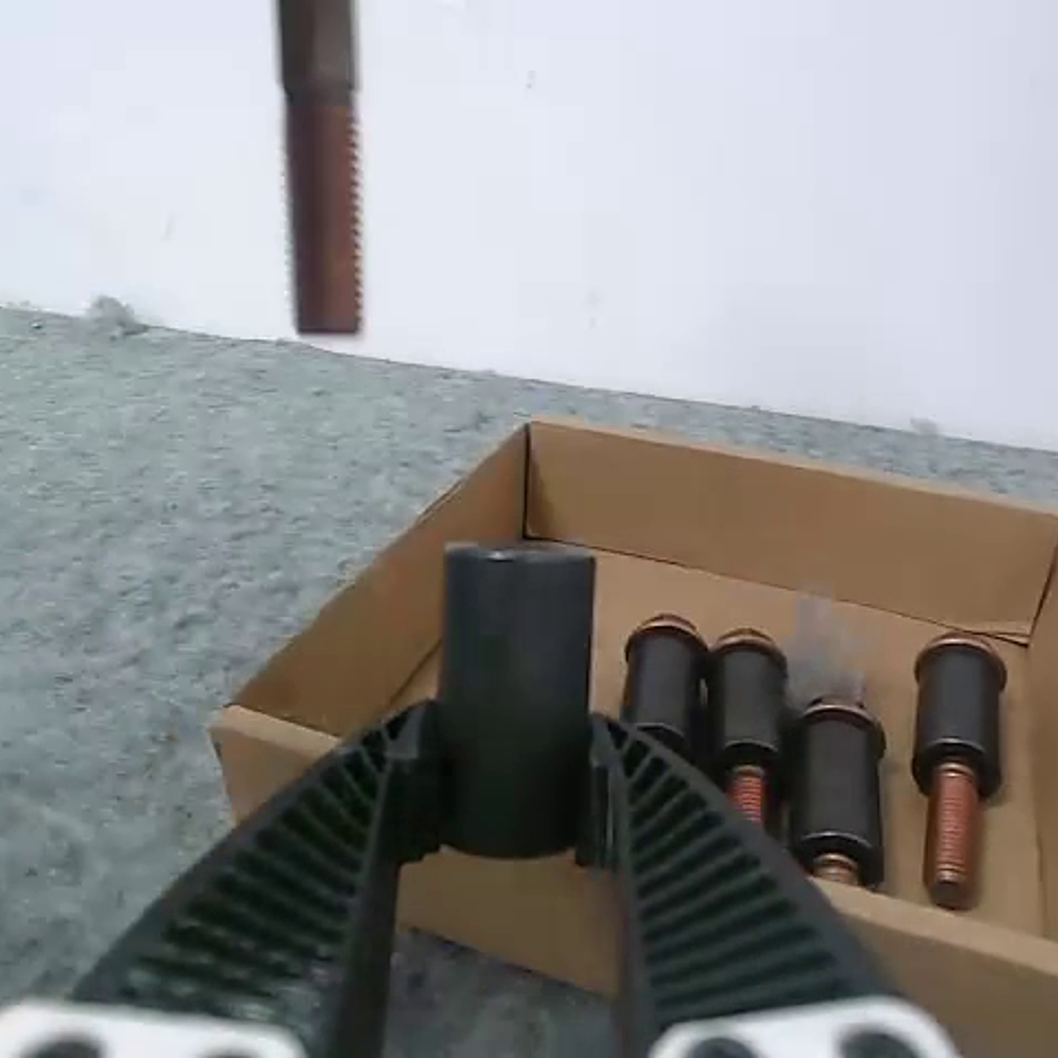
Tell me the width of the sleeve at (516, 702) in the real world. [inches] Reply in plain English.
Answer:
A grasp on the sleeve at (516, 702) requires a jaw opening of about 0.7 inches.
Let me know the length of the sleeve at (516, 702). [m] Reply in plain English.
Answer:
Taking its longest dimension, the sleeve at (516, 702) measures about 0.037 meters.
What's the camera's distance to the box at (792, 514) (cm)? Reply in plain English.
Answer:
Seen from the camera, the box at (792, 514) lies at a depth of 28.0 centimeters.
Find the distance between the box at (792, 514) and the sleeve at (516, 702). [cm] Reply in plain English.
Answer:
The box at (792, 514) and the sleeve at (516, 702) sit about 18.0 centimeters from each other.
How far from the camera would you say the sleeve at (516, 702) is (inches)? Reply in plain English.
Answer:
The sleeve at (516, 702) sits 4.6 inches from the camera.
